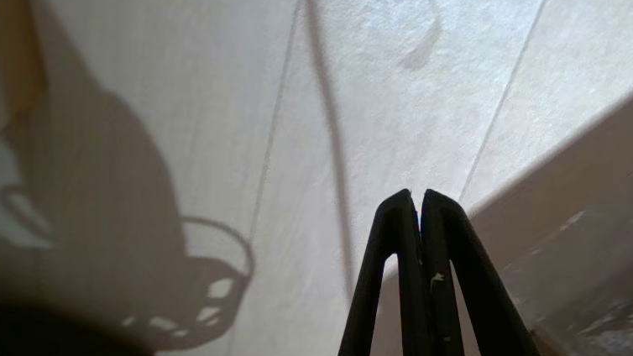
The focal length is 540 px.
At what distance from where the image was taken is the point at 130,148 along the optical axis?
53.4cm

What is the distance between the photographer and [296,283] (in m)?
0.621

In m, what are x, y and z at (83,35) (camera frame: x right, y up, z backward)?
(-0.190, 0.115, -0.476)

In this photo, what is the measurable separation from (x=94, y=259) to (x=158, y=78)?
0.211 metres

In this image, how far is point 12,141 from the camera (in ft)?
1.701

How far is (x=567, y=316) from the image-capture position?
25.27 inches

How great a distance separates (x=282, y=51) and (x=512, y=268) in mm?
354

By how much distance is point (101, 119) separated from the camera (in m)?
0.516

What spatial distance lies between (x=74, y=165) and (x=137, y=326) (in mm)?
199

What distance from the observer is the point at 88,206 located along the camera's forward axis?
56.1 cm

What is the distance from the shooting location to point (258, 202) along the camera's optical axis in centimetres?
57.4

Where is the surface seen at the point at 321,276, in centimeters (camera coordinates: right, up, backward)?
(0.7, -11.4, -61.7)

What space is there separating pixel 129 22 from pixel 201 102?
86mm

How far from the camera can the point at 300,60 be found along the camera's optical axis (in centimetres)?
50.3

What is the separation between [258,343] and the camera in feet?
2.139

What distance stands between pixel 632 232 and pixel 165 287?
0.535 m

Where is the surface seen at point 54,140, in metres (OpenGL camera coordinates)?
(-0.236, 0.032, -0.522)

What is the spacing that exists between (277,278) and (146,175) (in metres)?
0.181
